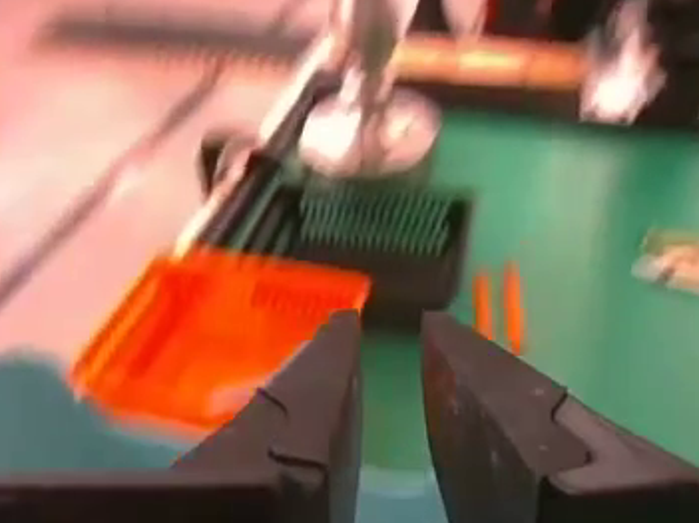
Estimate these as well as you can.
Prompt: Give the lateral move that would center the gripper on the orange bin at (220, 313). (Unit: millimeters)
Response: left by 92 mm

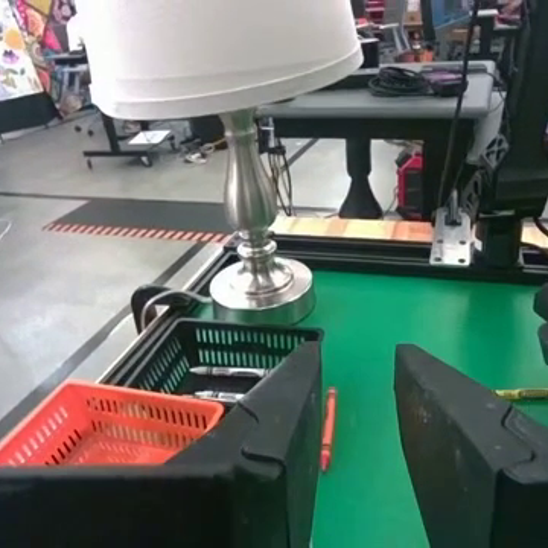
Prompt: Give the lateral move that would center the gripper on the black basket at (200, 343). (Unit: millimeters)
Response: left by 129 mm

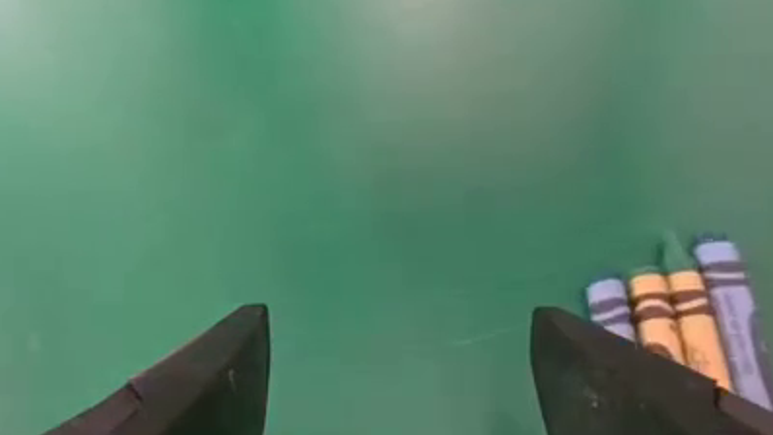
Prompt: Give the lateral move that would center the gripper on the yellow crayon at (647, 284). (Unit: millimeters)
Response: right by 60 mm

